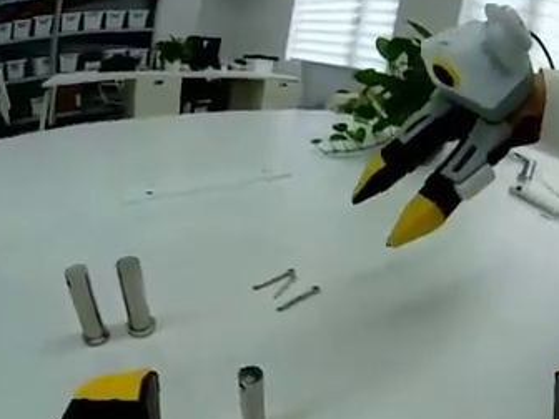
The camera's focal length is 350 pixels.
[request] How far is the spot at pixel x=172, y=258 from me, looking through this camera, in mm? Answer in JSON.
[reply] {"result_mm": 369}
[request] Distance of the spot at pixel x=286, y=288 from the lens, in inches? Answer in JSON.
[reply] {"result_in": 13.5}
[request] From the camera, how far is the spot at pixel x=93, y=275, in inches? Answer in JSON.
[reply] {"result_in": 12.9}
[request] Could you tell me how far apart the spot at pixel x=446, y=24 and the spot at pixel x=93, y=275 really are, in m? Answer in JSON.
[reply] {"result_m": 2.876}
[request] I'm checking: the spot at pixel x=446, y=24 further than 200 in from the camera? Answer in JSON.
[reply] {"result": false}
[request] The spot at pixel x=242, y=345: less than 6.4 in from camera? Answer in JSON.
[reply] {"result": false}
